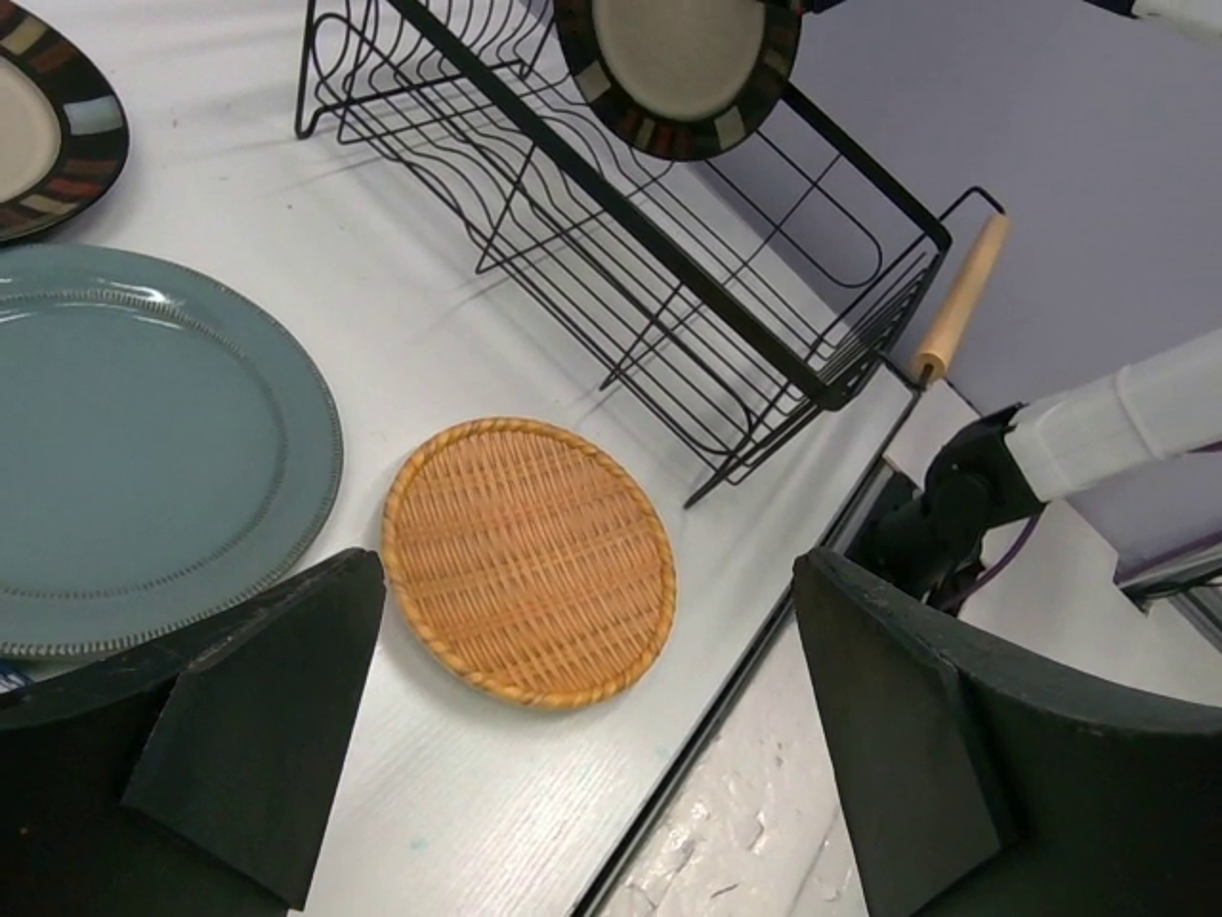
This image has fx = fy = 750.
### Tell me how far into the scene the teal plate at (172, 447) sits, measured from the camera. I need it in mm. Leave out the unit.
363

### Can the hand, opened 80 mm, get around the round orange woven wicker plate at (527, 558)? Answer yes or no.
no

